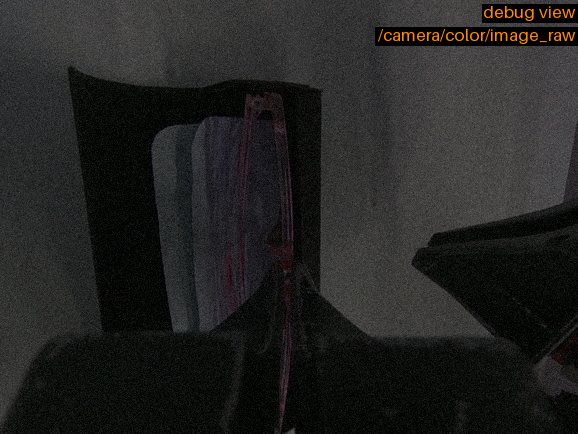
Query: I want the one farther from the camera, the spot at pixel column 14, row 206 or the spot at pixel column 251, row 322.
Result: spot at pixel column 14, row 206
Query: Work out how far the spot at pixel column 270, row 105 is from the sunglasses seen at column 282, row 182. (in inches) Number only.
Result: 1.1
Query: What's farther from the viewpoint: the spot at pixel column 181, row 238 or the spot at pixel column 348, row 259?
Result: spot at pixel column 348, row 259
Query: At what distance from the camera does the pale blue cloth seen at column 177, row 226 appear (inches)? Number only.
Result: 5.3
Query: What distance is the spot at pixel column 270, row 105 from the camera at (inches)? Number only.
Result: 4.9
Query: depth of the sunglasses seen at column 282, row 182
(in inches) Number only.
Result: 5.3
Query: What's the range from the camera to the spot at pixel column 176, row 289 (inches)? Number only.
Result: 5.5
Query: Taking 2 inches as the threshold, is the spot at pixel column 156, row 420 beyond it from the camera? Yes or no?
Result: No
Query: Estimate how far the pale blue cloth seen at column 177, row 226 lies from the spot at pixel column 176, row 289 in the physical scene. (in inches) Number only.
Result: 1.0
